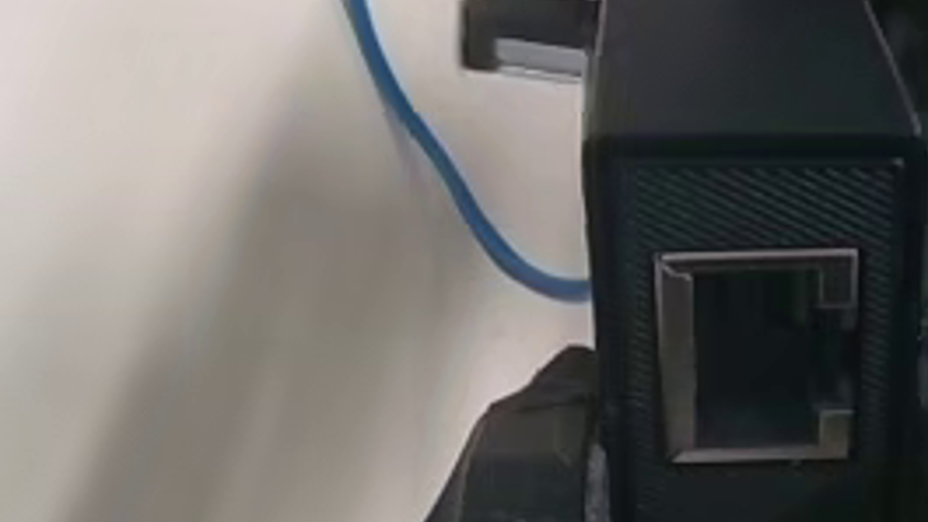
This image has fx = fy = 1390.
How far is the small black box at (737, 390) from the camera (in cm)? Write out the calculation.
Actual size ~ 1.9 cm
Endpoints: (604, 390), (912, 390)
Apparent size = 912 - 604 = 308 px
Distance = focal length * actual size / apparent size = 1390 * 1.9 / 308 = 8.6 cm
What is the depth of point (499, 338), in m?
0.35
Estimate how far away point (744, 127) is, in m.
0.08
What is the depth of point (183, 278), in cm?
29.7
